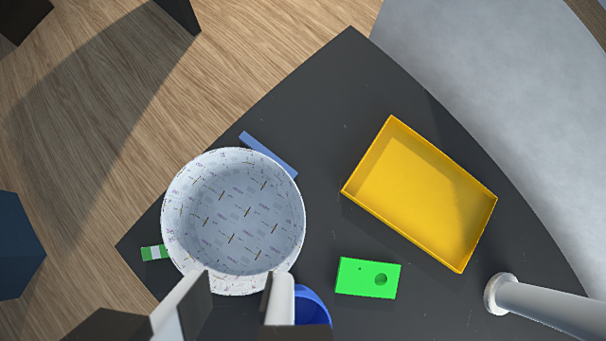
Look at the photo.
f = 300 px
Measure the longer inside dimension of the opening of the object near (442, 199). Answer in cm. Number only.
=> 27.4
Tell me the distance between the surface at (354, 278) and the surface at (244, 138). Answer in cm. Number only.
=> 30.3
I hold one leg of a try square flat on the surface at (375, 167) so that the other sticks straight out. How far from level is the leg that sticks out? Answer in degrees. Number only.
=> 90
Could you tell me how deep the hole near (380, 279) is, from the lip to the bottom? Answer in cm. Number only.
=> 0.8
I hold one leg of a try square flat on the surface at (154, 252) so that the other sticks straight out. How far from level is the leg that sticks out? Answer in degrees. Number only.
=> 90
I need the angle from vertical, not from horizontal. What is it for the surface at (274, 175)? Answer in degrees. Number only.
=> 10
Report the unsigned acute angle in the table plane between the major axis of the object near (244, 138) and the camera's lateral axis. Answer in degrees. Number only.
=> 38
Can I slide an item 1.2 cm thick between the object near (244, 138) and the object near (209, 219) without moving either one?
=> Yes
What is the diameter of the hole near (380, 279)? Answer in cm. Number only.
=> 2.4
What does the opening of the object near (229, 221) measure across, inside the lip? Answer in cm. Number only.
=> 20.0
